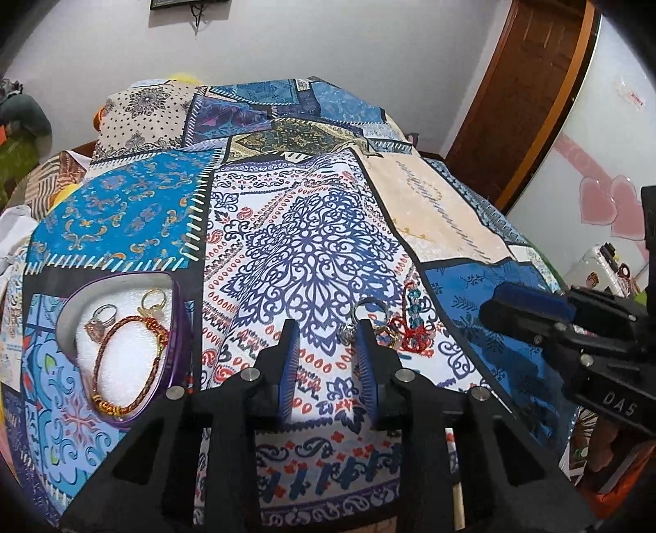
> Depth-wise, pixel (430, 181) or pixel (129, 356): which comes first?
pixel (129, 356)
> Quick check: how far is pixel (479, 349) from pixel (470, 155)? Measure in millimetres.
approx. 2108mm
> How far is pixel (470, 155) from where the picture was taken? Measure in millimetres.
approx. 1685mm
> Depth to pixel (140, 187), please. Measure in millimetres.
approx. 213mm
> How far does pixel (479, 349) lie from the point of view of this shot? Measure in millimetres.
approx. 126mm
> What is the depth value of pixel (235, 252)? Measure in millimetres.
approx. 196mm
